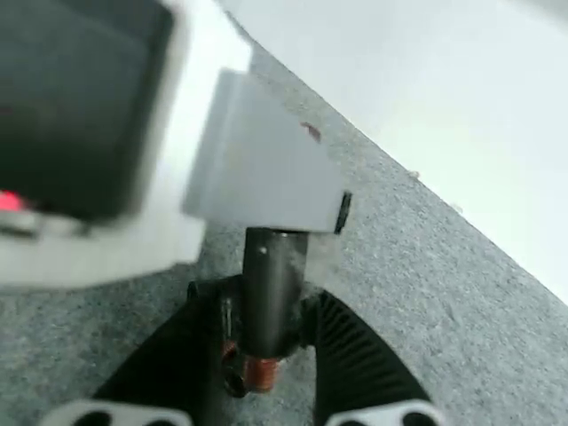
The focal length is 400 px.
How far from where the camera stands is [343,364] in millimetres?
92

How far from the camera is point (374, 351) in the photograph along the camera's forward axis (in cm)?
9.5

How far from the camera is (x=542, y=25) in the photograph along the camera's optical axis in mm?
366

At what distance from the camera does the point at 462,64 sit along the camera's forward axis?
0.417m

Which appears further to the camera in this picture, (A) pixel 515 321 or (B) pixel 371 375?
(A) pixel 515 321

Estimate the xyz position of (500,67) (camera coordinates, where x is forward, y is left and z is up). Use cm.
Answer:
(39.5, -20.2, 14.3)

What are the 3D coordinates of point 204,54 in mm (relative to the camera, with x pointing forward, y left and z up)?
(62, 14, 25)

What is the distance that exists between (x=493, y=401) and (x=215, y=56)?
272 millimetres

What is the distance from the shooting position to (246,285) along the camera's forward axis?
0.118 m

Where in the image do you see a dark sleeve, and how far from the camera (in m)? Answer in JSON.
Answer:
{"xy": [271, 284], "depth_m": 0.115}

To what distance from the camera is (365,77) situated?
1.616ft

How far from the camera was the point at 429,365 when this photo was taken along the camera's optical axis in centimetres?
25.1

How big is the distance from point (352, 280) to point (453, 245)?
0.151 metres

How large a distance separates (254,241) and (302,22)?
50.2 cm

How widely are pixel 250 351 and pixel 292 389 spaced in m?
0.096

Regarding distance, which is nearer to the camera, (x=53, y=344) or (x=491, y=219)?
(x=53, y=344)

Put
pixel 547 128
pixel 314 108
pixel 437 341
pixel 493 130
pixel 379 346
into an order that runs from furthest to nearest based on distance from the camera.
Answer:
pixel 314 108 > pixel 493 130 > pixel 547 128 > pixel 437 341 > pixel 379 346

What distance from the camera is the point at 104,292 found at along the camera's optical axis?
19.6cm
